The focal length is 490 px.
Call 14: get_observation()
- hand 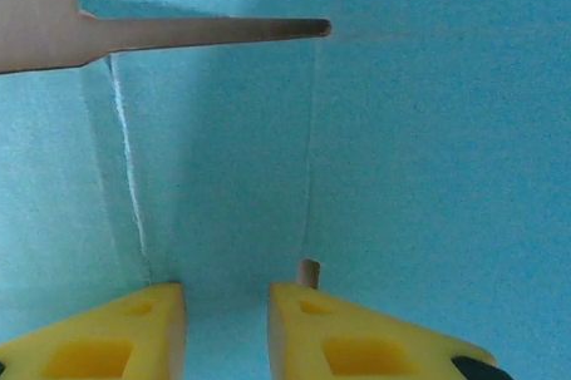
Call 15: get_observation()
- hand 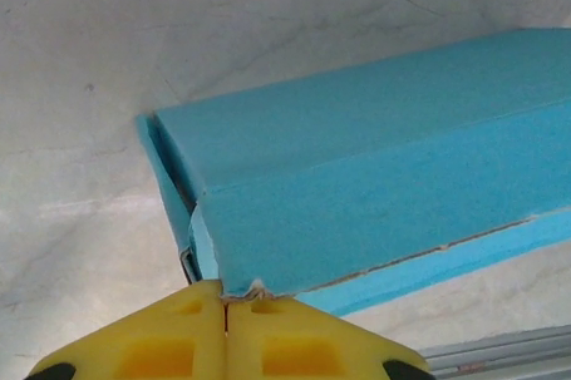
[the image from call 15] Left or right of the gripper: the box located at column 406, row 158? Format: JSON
{"answer": "right"}
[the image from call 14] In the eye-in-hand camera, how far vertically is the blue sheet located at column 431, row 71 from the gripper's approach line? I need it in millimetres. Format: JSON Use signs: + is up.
{"up_mm": 47}
